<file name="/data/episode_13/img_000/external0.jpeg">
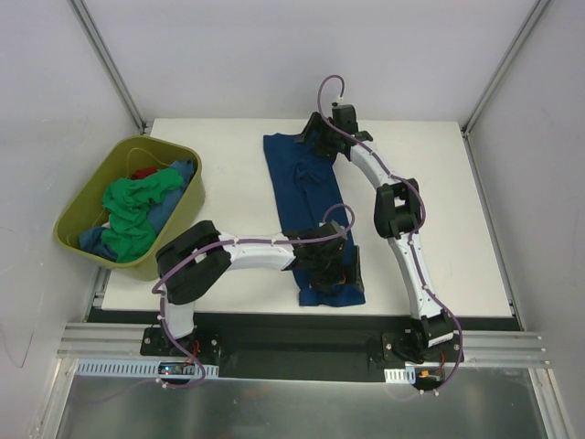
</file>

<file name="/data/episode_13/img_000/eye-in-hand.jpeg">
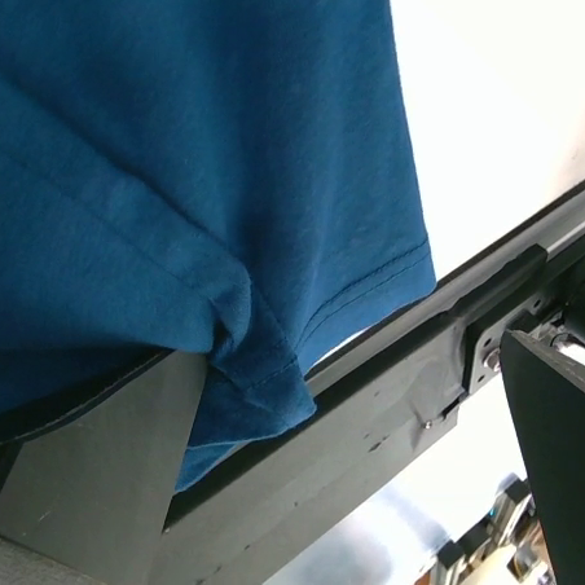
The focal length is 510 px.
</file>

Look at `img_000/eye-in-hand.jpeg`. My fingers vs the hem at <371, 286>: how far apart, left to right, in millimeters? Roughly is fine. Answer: 9 millimetres to the right
